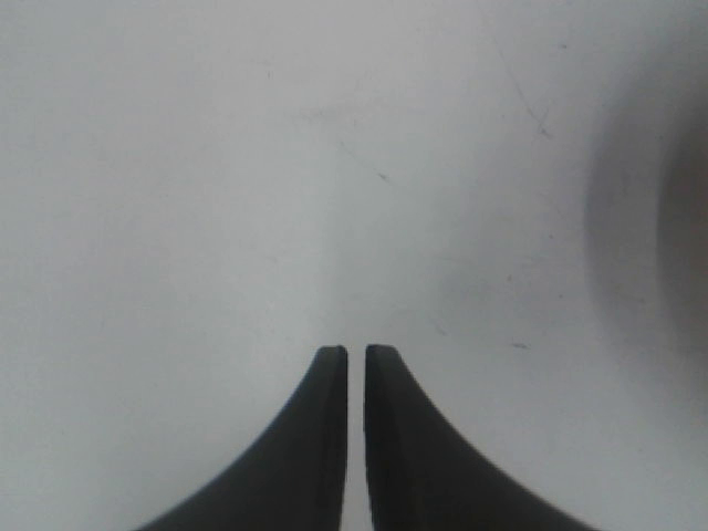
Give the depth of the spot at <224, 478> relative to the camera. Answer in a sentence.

The distance between the lens and the spot at <224, 478> is 7.0 cm.

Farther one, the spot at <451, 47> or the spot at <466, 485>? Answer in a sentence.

Measured from the camera, the farther of the spot at <451, 47> and the spot at <466, 485> is the spot at <451, 47>.

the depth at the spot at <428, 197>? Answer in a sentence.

The distance between the lens and the spot at <428, 197> is 21.2 cm.

